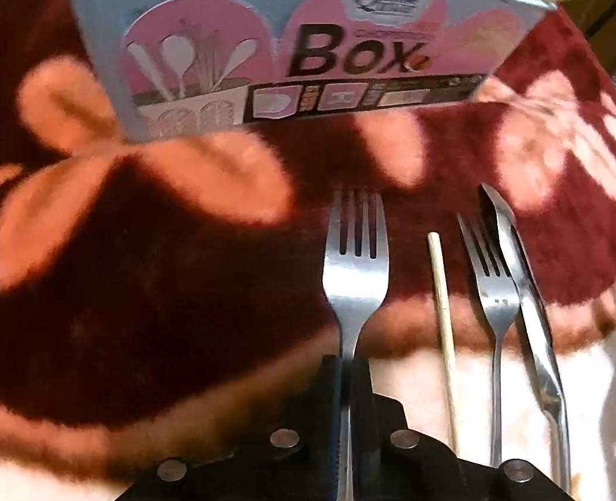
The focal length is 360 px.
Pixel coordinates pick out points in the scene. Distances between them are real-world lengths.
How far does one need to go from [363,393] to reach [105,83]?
5.35 inches

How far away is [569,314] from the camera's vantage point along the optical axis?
143mm

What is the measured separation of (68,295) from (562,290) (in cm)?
21.7

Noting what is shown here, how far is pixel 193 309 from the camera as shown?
4.75 inches

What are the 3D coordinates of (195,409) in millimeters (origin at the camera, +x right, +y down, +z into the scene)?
(-40, 53, 112)

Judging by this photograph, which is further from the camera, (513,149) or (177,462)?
(513,149)

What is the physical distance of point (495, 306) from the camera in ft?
0.424

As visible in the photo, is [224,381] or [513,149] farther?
[513,149]

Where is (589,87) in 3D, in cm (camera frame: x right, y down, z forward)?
(23.2, -14.6, 21.6)

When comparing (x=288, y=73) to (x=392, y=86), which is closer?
(x=288, y=73)

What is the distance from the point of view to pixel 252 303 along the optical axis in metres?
0.125

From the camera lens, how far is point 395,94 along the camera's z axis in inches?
5.97

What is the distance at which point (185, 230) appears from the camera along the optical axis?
0.128 metres

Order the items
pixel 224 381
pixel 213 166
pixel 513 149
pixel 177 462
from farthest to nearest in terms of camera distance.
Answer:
pixel 513 149 → pixel 213 166 → pixel 224 381 → pixel 177 462

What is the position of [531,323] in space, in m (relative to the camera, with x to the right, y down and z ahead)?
(0.094, 0.030, 0.131)

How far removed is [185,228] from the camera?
12.9 centimetres

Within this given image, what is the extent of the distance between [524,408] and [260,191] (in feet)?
0.473

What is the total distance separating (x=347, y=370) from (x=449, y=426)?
51 millimetres

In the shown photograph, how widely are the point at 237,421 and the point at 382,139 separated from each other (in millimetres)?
128

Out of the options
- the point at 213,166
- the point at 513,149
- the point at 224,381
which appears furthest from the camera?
the point at 513,149

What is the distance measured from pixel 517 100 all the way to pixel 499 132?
0.170ft

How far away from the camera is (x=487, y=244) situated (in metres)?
0.141

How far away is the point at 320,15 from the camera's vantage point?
0.098m
